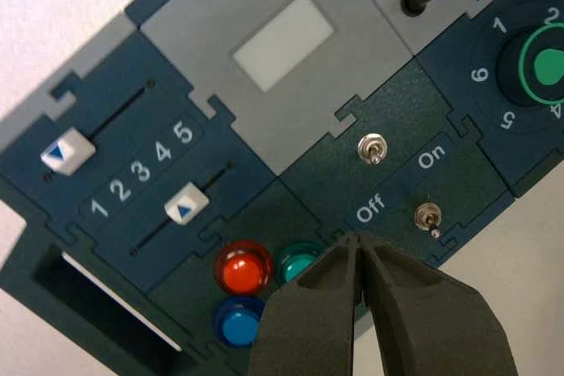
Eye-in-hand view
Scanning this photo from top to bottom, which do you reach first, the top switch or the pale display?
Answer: the pale display
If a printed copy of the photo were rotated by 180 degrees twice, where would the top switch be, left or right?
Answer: right
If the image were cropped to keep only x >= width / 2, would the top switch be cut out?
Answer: no
